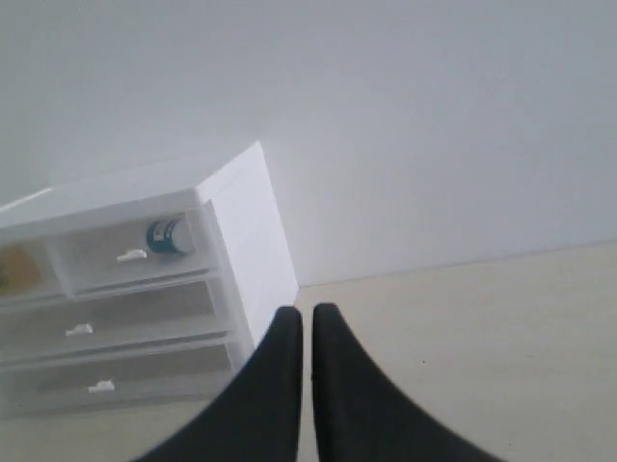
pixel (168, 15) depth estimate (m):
0.63
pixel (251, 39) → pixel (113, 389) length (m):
0.45
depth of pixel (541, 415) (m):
0.39
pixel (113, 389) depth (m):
0.52
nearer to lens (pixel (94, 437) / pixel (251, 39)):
pixel (94, 437)
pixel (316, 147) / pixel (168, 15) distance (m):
0.26
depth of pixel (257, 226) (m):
0.58
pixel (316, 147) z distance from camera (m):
0.66
